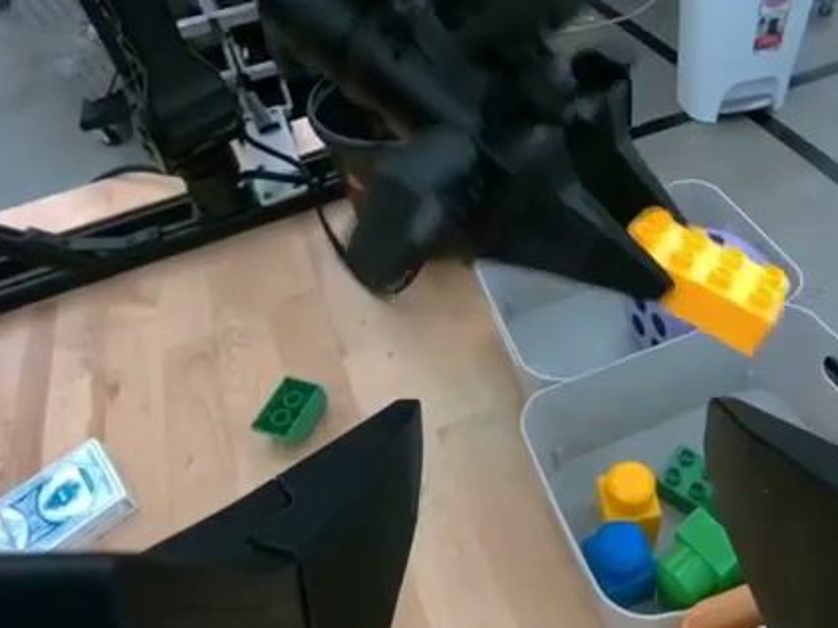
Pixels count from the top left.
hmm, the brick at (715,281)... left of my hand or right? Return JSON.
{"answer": "right"}
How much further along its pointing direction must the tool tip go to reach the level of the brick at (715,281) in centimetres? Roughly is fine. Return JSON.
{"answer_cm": 13}
